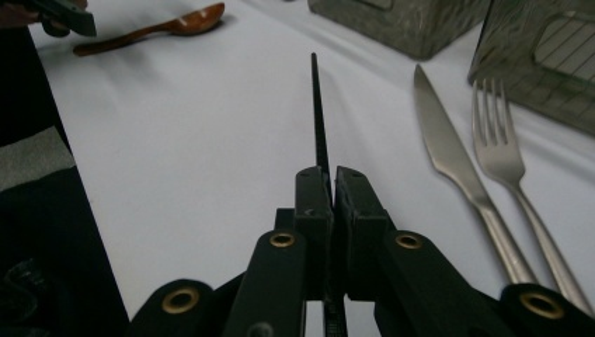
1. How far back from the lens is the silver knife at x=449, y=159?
Roughly 0.181 m
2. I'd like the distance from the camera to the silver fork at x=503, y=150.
Roughly 0.179 m
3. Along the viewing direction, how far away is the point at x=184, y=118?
Roughly 0.252 m
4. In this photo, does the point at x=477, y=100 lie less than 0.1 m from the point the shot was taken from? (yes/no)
No
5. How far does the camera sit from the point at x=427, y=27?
Roughly 0.220 m
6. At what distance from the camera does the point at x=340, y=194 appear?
Roughly 0.093 m
